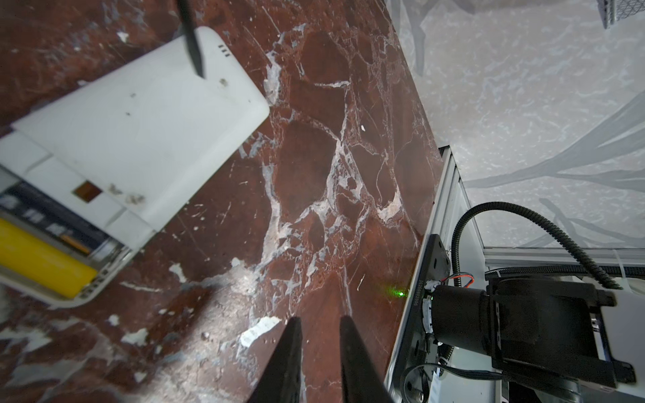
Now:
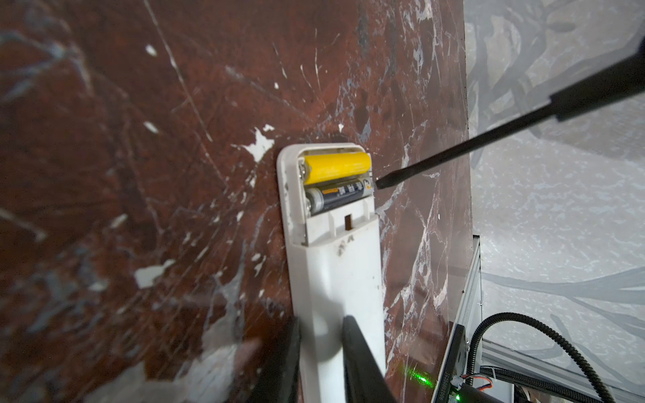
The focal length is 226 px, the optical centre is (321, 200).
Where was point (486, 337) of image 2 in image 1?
[485, 243]
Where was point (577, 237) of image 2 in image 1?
[542, 108]
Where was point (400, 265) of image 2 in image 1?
[301, 180]
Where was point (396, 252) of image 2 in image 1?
[288, 167]
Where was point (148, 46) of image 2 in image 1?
out of view
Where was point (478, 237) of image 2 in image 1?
[448, 147]
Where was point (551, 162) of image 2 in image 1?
[493, 35]
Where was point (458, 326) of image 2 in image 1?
[431, 236]
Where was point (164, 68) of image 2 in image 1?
out of view
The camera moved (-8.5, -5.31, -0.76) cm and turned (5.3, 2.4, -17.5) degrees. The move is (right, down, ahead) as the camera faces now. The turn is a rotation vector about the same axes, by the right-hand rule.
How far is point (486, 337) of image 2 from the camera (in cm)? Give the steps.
In image 1: (485, 243)
Lens distortion: small, but non-square pixels can throw off triangulation
Depth ~ 57.5 cm
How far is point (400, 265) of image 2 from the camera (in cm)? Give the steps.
In image 1: (301, 180)
Lens distortion: small
Without the rotation = (301, 180) rotated by (-5.3, -2.4, 17.5) degrees = (295, 194)
Disparity in x = 295 - 400 = -105 px
Pixels from centre = 295 - 321 = -26 px
Depth = (focal length * move right - pixels from centre * move ahead) / disparity = (226 * (-8.5) - (-26) * (-0.76)) / (-105) = (-1921 - 19.76) / (-105) = -1940.76 / (-105) = 18.5 cm
